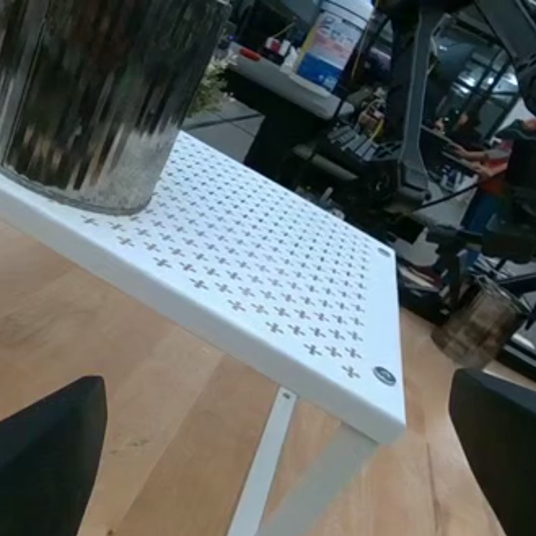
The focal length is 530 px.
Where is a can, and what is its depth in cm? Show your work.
Position in the image: (103, 57)
Edges: (0, 60), (185, 113)
Apparent size = sqrt((185 - 0)**2 + (113 - 60)**2) = 192 px
Actual size ~ 7.0 cm
Depth = focal length * actual size / apparent size = 530 * 7.0 / 192 = 19.3 cm
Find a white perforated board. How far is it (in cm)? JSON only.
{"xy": [245, 263], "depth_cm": 23.4}
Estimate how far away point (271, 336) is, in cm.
18.9
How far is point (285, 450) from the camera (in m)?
0.37
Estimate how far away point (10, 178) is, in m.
0.20
